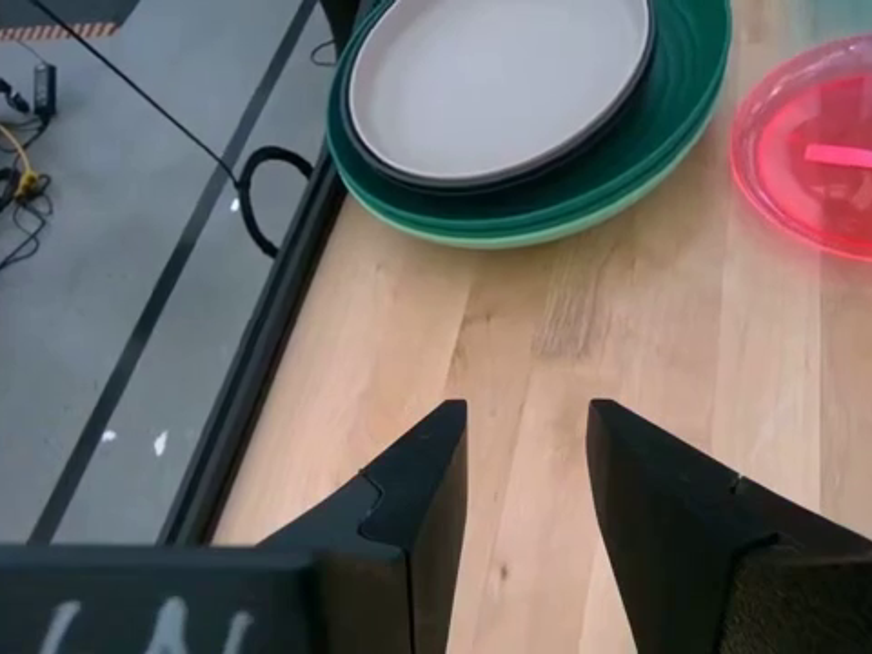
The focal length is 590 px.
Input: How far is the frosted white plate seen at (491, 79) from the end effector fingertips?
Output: About 31.7 centimeters
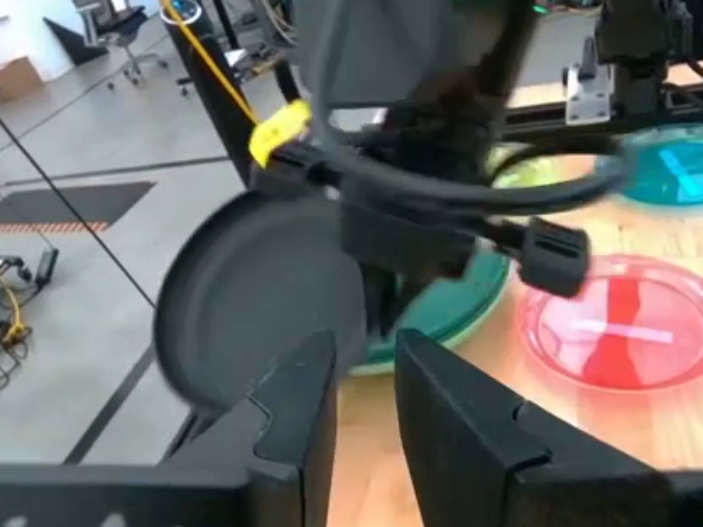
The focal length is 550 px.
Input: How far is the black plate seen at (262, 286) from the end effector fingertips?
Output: About 33.6 centimeters
